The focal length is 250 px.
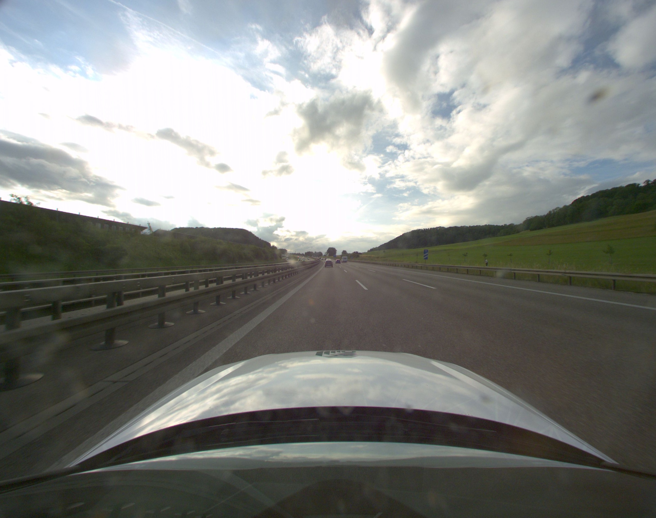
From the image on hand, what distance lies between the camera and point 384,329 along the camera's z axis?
5514 millimetres

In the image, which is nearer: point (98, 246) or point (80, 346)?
point (80, 346)

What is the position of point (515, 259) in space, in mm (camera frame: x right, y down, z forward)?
(48150, 511, 64598)

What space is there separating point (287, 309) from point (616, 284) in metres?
15.8

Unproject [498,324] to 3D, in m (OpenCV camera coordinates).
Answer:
(3.86, 1.54, 5.70)

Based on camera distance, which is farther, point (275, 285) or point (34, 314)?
point (275, 285)

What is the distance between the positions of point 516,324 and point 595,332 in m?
1.28

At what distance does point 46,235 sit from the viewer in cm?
2509

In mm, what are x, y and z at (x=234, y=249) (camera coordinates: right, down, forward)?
(-28620, -2252, 71606)

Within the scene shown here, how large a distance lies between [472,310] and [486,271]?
15427 millimetres

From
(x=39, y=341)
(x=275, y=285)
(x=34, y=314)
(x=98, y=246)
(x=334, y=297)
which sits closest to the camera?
(x=39, y=341)

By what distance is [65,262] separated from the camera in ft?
81.4

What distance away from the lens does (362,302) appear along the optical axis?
8936 millimetres

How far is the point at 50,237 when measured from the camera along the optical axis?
25590 mm

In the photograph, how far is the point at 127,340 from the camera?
15.5 ft

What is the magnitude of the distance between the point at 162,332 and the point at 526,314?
29.7ft

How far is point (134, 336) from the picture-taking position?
4.96m

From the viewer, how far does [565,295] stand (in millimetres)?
9913

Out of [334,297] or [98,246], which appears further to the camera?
[98,246]

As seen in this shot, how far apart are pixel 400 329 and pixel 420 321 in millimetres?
914

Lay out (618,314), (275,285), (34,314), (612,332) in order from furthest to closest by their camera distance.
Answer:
(275,285) > (618,314) > (612,332) > (34,314)

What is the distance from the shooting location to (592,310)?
277 inches

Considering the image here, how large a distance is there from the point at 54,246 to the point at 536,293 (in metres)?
38.3
